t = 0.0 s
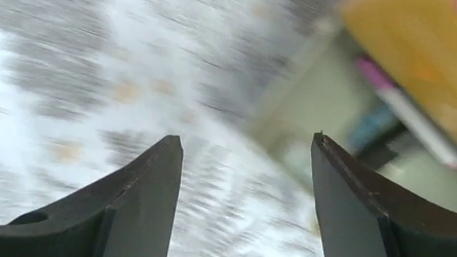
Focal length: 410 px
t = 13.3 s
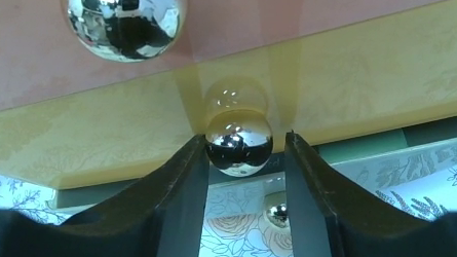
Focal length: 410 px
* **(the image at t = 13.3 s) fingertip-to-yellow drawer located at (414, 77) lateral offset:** Right 5.4 centimetres.
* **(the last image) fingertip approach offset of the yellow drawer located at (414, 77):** 0.5 centimetres.
